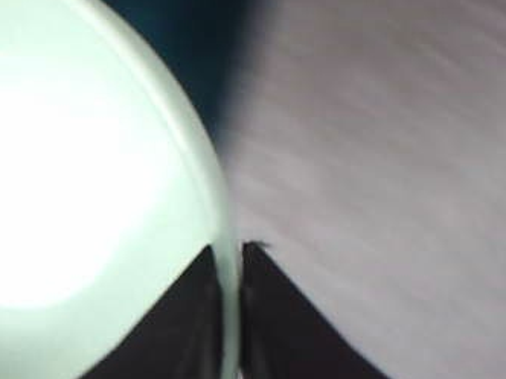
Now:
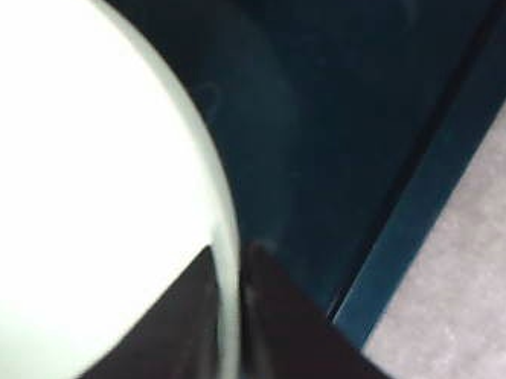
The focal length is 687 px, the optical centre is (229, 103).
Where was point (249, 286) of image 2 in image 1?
on the gripper
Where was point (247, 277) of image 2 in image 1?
on the gripper
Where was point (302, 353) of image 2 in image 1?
on the gripper
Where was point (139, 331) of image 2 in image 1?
on the gripper
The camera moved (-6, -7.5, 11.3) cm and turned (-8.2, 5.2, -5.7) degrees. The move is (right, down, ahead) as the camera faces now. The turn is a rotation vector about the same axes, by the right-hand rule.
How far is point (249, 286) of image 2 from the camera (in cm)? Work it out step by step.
Match in image 1: it moves with the camera, so can't triangulate
Depth ≈ 10.7 cm
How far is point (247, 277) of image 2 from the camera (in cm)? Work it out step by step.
Match in image 1: it moves with the camera, so can't triangulate
Depth ≈ 11.0 cm
